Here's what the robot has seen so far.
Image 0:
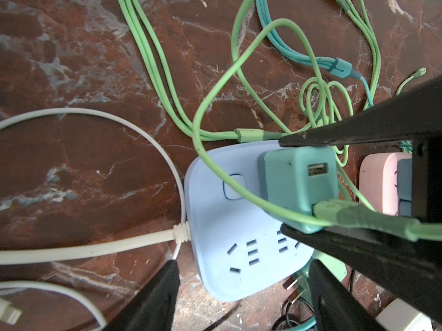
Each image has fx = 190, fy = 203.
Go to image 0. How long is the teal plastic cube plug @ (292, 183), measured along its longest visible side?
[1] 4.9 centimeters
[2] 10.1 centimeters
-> 1
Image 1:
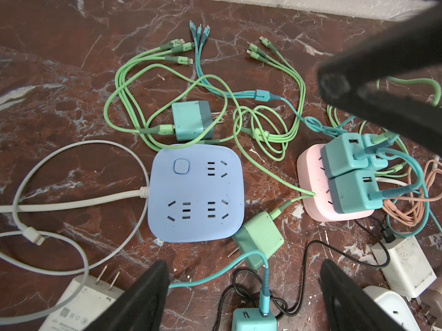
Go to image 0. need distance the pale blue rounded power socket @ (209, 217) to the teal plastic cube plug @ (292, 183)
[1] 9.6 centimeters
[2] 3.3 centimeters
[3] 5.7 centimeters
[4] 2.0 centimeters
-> 3
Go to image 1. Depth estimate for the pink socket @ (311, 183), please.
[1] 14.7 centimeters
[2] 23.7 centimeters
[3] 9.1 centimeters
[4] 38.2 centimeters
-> 2
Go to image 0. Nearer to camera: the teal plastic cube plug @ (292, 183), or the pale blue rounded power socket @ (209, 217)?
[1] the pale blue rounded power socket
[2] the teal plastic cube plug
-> 2
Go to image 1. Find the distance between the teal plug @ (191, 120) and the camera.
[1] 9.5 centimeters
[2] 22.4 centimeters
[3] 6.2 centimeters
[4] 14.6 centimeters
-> 2
